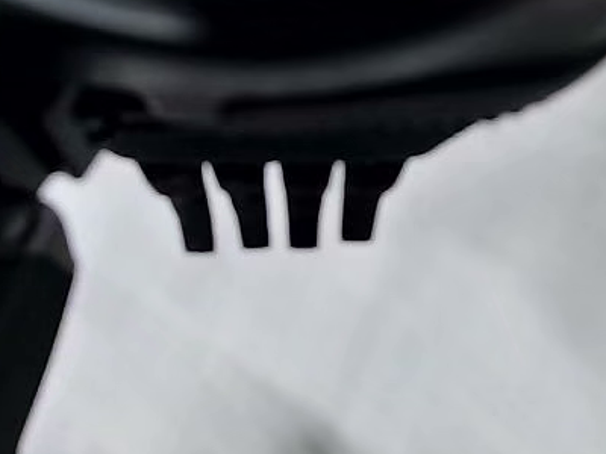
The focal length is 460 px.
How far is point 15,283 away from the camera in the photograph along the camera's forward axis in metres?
0.071

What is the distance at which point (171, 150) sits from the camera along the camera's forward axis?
7.3 cm

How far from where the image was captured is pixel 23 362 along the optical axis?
0.075m

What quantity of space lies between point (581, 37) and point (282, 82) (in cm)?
3.8

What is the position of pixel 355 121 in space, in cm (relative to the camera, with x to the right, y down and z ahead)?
(0.8, -1.6, 7.2)

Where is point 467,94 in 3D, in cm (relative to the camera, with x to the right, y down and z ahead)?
(2.3, -1.8, 6.6)

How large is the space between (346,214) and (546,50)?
0.238 ft

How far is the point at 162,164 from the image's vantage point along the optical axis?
8.8 centimetres

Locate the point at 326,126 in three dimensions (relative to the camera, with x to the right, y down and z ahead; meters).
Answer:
(0.004, -0.016, 0.073)

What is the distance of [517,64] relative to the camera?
62 mm

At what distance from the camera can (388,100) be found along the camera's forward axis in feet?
0.221

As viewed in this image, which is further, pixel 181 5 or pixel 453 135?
pixel 453 135

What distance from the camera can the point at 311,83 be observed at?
0.063 meters

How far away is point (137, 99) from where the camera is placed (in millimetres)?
61

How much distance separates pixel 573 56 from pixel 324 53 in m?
0.032

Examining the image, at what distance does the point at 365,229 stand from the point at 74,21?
0.085 meters

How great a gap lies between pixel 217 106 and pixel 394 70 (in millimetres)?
24

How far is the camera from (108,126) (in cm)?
6.6

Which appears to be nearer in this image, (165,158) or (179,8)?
(179,8)
